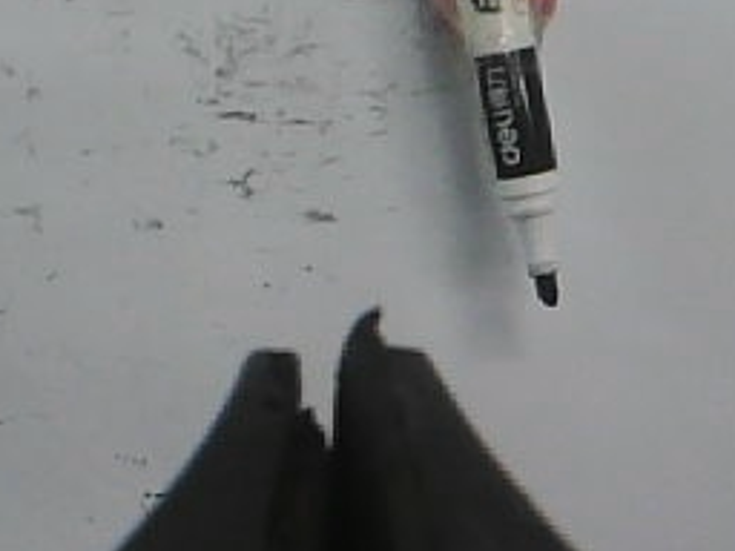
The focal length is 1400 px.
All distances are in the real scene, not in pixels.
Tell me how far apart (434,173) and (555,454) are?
0.074 meters

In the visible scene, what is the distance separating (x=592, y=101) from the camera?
1.084 ft

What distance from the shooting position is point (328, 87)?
327 mm

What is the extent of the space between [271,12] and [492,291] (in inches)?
3.32

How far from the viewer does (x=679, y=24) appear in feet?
1.074

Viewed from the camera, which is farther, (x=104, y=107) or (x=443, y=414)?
(x=104, y=107)

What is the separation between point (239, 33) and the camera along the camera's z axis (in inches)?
12.74

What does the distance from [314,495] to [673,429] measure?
0.802 ft

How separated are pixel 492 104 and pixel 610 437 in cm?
9.1

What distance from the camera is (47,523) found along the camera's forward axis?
344 mm

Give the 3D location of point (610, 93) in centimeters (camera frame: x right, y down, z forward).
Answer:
(5.7, -4.3, 33.0)

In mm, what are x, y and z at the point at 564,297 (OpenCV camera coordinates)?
(47, 5, 339)

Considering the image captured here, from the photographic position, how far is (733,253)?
1.110 feet

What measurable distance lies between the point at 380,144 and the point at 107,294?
74mm

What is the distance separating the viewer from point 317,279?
0.336 meters

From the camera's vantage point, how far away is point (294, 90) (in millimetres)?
327

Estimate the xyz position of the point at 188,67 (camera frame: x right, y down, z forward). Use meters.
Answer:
(-0.042, -0.048, 0.325)

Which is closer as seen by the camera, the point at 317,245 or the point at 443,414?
the point at 443,414

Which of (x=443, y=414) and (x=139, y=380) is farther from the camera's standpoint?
(x=139, y=380)

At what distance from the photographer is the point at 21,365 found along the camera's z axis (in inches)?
13.25

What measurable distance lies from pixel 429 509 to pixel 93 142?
0.246 metres
